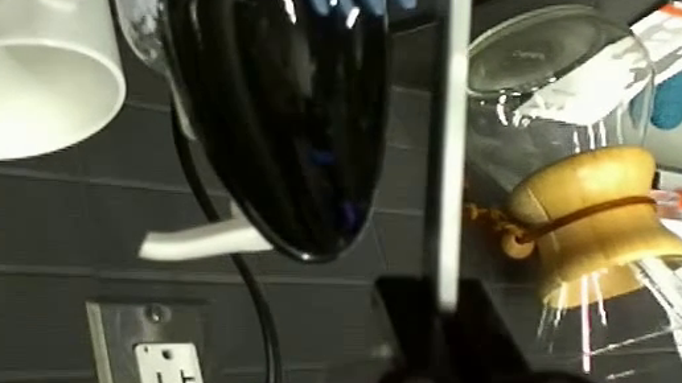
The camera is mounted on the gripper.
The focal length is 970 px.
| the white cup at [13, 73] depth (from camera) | 36 centimetres |
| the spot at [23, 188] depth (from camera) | 42 centimetres |
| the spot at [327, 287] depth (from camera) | 53 centimetres |
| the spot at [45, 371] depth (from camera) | 39 centimetres |
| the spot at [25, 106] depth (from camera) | 37 centimetres |
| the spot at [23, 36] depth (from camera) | 31 centimetres |
